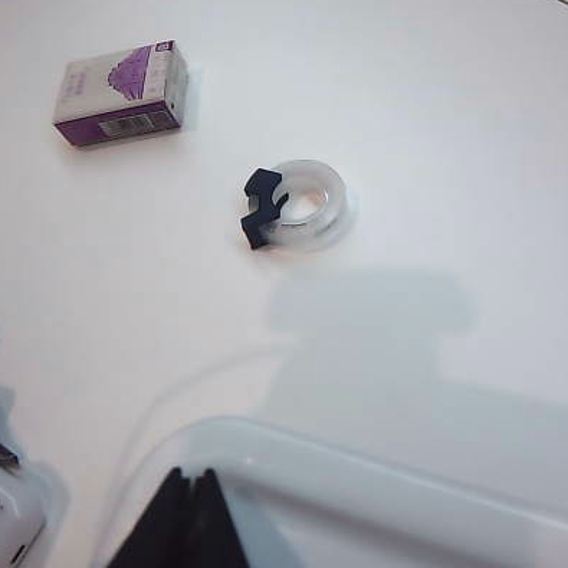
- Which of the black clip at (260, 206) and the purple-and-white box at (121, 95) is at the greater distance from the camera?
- The purple-and-white box.
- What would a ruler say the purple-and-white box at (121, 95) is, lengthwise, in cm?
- About 8 cm.
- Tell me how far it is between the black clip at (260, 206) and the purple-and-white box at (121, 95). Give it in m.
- About 0.13 m.
